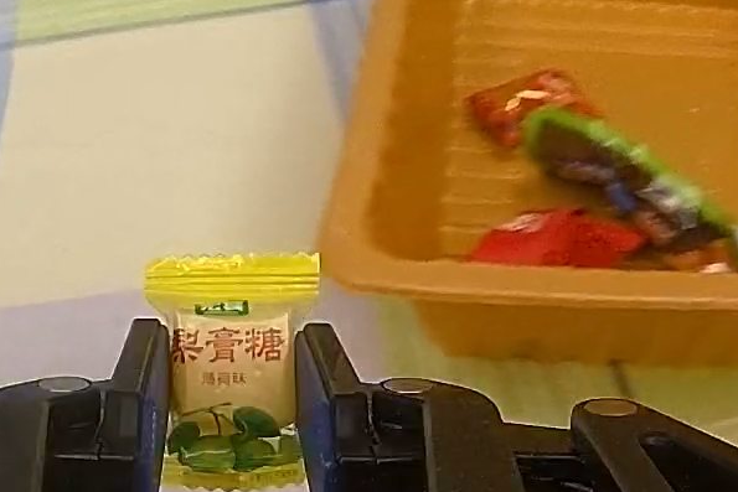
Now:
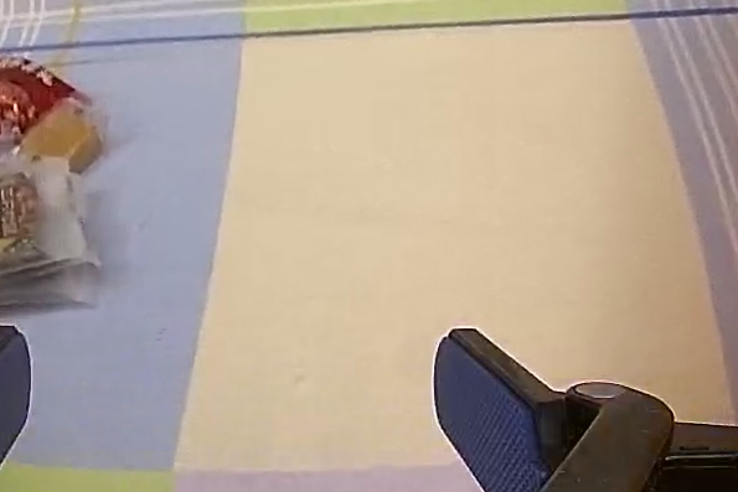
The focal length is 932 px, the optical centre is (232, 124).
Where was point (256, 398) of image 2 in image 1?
[17, 261]
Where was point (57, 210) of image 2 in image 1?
out of view
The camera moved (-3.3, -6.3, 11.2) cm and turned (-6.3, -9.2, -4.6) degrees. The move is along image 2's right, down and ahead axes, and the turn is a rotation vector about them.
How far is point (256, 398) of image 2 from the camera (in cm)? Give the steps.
Match in image 1: (17, 261)
Lens distortion: too large to triangulate
Estimated depth ≈ 23.9 cm
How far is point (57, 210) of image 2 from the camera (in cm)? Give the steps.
Match in image 1: out of view, so can't triangulate
Estimated depth ≈ 27.6 cm
